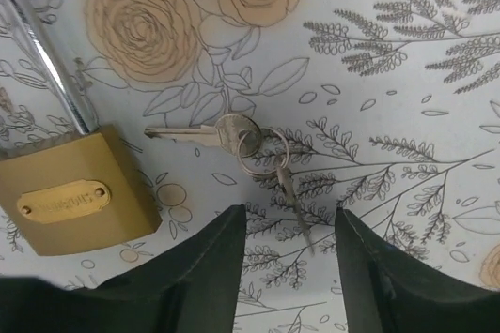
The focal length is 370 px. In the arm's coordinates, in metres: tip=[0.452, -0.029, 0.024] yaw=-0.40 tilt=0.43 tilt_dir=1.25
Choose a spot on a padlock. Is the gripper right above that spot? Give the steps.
Padlock: pixel (73, 193)
Where the gripper would land: (290, 210)
Error right in the image ≈ -0.080 m
Error up in the image ≈ 0.015 m
Image right, in the arm's axes = (cos(yaw), sin(yaw)) = (cos(-0.40), sin(-0.40)) = (0.921, -0.389)
Image up, in the arm's axes = (-sin(yaw), cos(yaw)) = (0.389, 0.921)
Move = error right × image right + error up × image up = -0.080 × (0.921, -0.389) + 0.015 × (0.389, 0.921) = (-0.068, 0.045) m
Target = tip + move = (0.452, -0.029) + (-0.068, 0.045) = (0.384, 0.016) m
Length of the move = √((-0.068)² + 0.045²) = 0.082 m
Lined up (within 0.02 m)? 0.082 ≥ 0.02, so no
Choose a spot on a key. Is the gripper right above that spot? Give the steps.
Key: pixel (224, 135)
Where the gripper would land: (290, 210)
Error right in the image ≈ -0.025 m
Error up in the image ≈ 0.033 m
Image right, in the arm's axes = (cos(yaw), sin(yaw)) = (cos(-0.40), sin(-0.40)) = (0.921, -0.389)
Image up, in the arm's axes = (-sin(yaw), cos(yaw)) = (0.389, 0.921)
Move = error right × image right + error up × image up = -0.025 × (0.921, -0.389) + 0.033 × (0.389, 0.921) = (-0.010, 0.040) m
Target = tip + move = (0.452, -0.029) + (-0.010, 0.040) = (0.442, 0.011) m
Length of the move = √((-0.010)² + 0.040²) = 0.041 m
Lined up (within 0.02 m)? 0.041 ≥ 0.02, so no
